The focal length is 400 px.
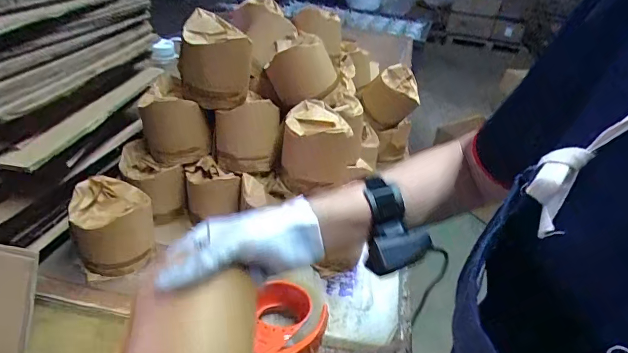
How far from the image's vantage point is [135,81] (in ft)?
2.296

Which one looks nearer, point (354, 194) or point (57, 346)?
point (354, 194)

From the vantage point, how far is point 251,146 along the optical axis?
2.278 ft

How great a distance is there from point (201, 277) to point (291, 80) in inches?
16.56

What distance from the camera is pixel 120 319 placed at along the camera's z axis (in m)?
0.540

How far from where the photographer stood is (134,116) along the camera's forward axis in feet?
2.283

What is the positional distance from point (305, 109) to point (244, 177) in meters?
0.143

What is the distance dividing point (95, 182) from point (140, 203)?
0.073 metres

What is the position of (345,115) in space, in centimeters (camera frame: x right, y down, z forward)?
(5.2, -10.1, 66.4)

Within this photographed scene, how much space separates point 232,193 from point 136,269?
187mm

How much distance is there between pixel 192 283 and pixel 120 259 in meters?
0.327

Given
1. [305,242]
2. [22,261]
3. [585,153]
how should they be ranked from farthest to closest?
[22,261], [305,242], [585,153]

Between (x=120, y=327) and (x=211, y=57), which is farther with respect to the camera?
(x=211, y=57)

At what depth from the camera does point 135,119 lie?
702mm

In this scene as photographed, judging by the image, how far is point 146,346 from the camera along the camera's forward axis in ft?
0.966

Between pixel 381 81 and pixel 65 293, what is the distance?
66.3 centimetres

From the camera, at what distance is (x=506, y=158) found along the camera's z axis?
388 mm

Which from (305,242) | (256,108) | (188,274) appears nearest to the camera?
(188,274)

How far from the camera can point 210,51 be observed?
24.78 inches

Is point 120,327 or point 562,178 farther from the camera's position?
point 120,327

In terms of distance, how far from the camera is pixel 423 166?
42.7 cm

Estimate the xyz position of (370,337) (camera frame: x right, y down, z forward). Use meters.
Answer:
(0.078, 0.220, 0.551)

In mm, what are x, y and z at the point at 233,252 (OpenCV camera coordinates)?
(-66, 62, 330)
